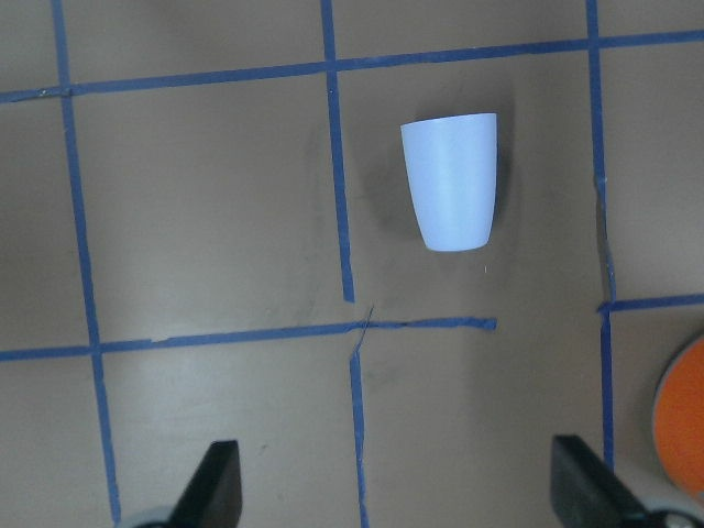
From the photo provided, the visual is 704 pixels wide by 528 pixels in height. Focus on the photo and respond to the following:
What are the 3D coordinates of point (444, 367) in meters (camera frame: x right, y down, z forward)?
(0.087, 0.097, 0.486)

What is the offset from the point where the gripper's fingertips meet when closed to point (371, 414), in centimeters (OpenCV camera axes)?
(0.5, 8.5, 33.0)

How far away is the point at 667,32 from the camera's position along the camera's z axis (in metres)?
0.455

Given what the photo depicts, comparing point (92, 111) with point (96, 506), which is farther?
point (96, 506)

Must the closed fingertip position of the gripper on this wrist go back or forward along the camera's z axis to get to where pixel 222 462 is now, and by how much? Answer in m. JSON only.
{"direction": "back", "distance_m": 0.029}

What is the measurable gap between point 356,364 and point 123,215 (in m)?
0.258

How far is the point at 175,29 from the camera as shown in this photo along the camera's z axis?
457 millimetres

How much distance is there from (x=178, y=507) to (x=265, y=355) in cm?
37.7

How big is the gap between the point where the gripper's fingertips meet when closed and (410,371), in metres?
0.332

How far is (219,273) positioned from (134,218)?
0.304ft

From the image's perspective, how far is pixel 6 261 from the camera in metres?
0.477

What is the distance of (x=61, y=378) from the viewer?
1.601 ft

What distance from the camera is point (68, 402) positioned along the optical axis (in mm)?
490

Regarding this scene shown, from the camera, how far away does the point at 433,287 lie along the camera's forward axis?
480 mm

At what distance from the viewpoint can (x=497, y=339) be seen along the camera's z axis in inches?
19.05

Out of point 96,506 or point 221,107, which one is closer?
point 221,107

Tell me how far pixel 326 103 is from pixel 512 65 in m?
0.171

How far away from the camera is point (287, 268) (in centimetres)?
47.8

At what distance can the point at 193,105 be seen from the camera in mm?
463

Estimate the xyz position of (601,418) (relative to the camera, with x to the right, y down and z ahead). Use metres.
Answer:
(0.238, 0.147, 0.490)

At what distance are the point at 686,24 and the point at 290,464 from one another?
54.6cm

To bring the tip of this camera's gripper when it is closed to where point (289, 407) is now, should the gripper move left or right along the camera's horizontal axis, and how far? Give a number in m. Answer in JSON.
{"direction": "left", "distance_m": 0.073}

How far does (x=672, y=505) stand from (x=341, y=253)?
40.9cm

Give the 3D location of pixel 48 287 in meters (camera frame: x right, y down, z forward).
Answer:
(-0.286, 0.021, 0.480)
